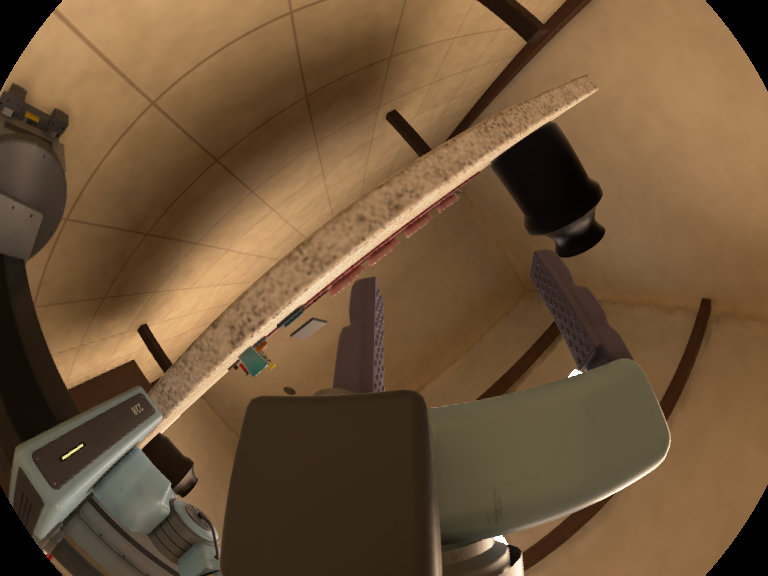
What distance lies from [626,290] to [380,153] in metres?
4.268

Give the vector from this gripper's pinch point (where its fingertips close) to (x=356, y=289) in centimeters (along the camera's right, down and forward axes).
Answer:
(-1.0, 0.0, -1.0)

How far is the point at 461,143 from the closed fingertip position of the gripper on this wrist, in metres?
0.508

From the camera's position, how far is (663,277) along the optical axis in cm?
206.1

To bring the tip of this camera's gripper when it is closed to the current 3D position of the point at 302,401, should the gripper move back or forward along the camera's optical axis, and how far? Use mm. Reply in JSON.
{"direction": "back", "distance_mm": 82}

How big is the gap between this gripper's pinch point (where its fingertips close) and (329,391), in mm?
80

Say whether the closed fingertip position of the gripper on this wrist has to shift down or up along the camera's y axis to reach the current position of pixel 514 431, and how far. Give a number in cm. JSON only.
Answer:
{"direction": "down", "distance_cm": 2.9}

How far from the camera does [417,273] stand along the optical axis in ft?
17.919

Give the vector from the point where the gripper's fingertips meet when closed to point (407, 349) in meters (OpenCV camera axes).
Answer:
(0.511, 1.334, 5.406)

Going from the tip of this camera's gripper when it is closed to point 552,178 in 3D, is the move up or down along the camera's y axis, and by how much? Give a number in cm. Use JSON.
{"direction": "up", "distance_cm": 42.5}

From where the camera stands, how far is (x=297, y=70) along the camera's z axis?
880mm

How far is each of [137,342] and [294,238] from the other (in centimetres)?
265.5

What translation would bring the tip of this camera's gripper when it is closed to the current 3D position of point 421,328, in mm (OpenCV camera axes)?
(812, 875, 5422)

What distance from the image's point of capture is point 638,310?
267.5cm

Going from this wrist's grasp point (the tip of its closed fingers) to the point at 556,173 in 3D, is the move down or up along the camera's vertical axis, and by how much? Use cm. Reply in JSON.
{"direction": "up", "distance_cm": 44.4}

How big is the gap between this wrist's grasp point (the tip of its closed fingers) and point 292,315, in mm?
840

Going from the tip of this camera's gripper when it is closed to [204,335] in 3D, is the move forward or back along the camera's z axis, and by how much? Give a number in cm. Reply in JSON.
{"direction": "forward", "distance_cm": 31.4}

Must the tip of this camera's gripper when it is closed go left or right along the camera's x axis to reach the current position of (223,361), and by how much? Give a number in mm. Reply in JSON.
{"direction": "left", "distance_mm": 324}

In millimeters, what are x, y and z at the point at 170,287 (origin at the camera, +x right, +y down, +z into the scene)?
(-1903, -4, 1773)

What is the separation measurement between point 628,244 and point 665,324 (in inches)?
50.75
